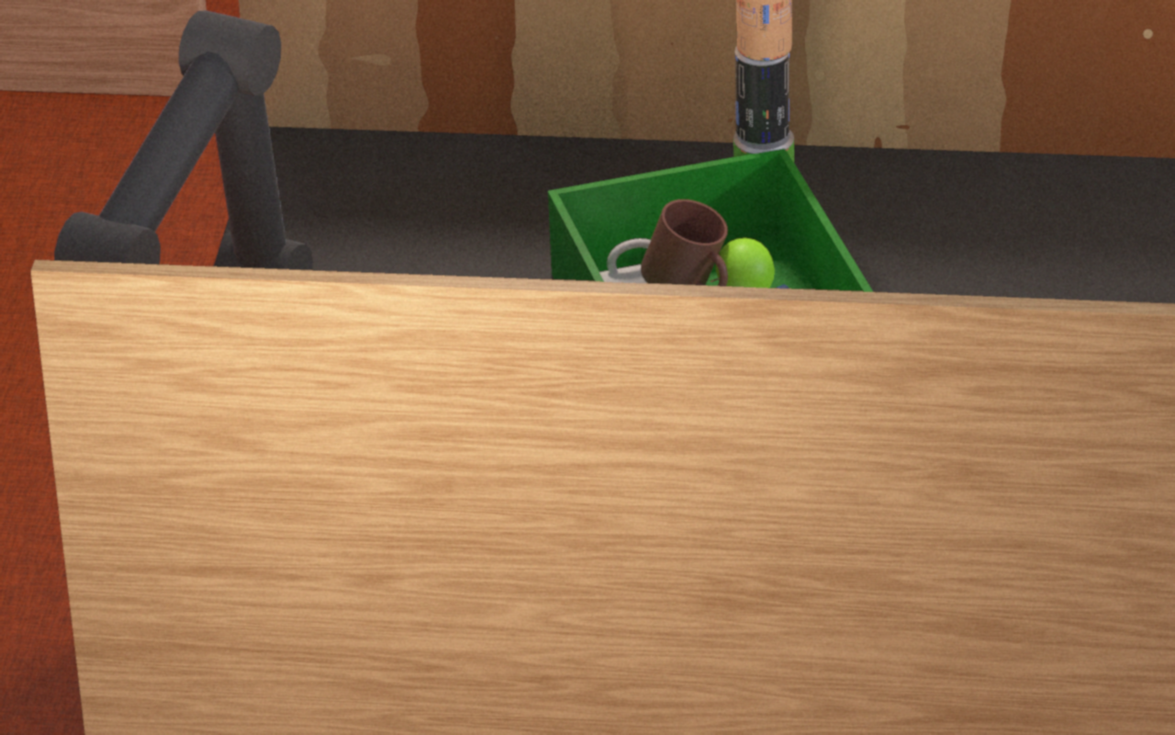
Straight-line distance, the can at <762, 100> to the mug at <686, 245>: 1.0 feet.
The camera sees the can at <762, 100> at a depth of 18.4 feet.
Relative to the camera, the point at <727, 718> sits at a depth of 16.3 feet.
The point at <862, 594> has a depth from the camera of 16.0 feet.
